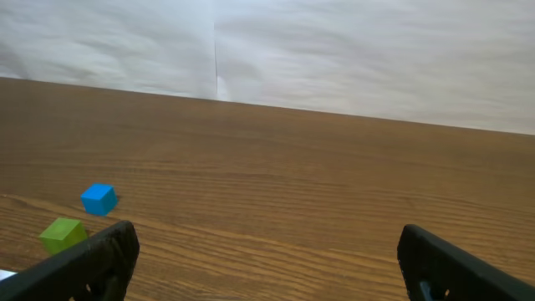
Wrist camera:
the blue cube at pixel column 99, row 199 width (cm) = 4.1
3D distance between the blue cube at pixel column 99, row 199 and the small green cube at pixel column 63, row 233 (cm) = 5.6
